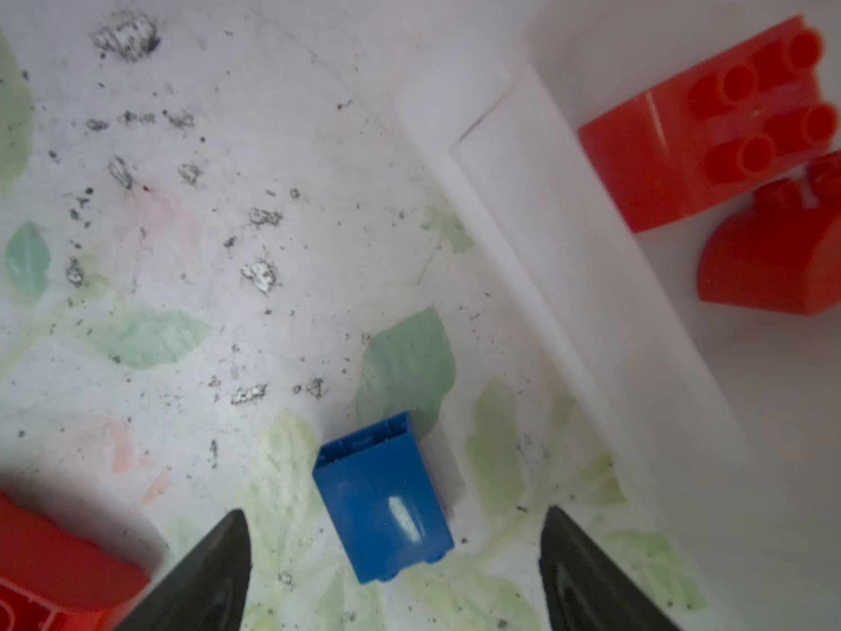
What's the range from the camera to the red brick at (14, 563) (inches)? Leave out the unit. -> 4.4
Please work out how wide the blue brick at (385, 497) is. Give it in inches. Leave out the unit. -> 1.3
How much distance separates the camera from the blue brick at (385, 497) (inches)? Leave out the unit. -> 4.6
